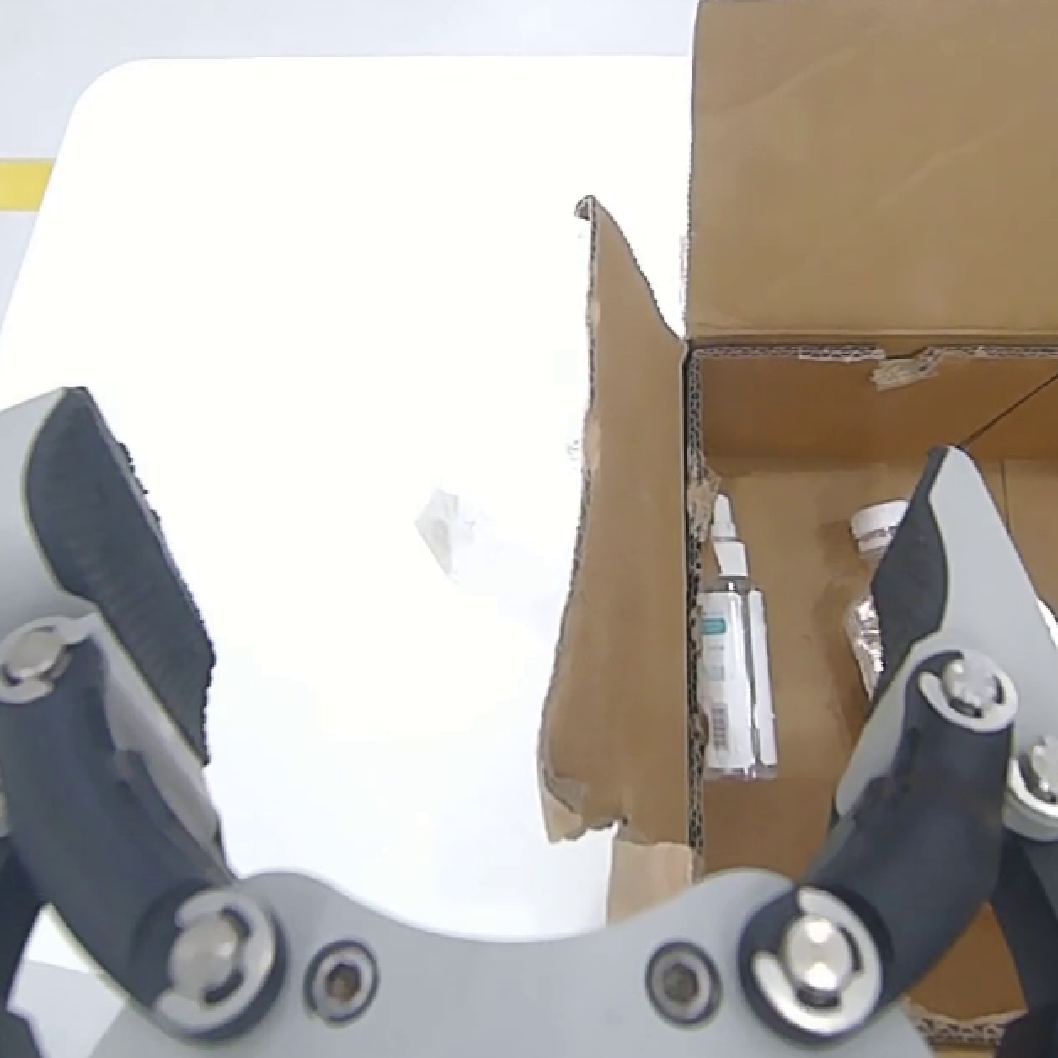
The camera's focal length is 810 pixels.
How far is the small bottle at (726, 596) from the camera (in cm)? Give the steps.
True size ~ 14.3 cm
Opposite edges: (717, 494), (742, 779)
Size in pixels = sqrt((742 - 717)**2 + (779 - 494)**2) = 286 px
Depth = focal length * true size / size in pixels = 810 * 14.3 / 286 = 40.5 cm
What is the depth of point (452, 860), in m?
0.42
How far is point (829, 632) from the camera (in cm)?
42.7
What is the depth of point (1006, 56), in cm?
25.8
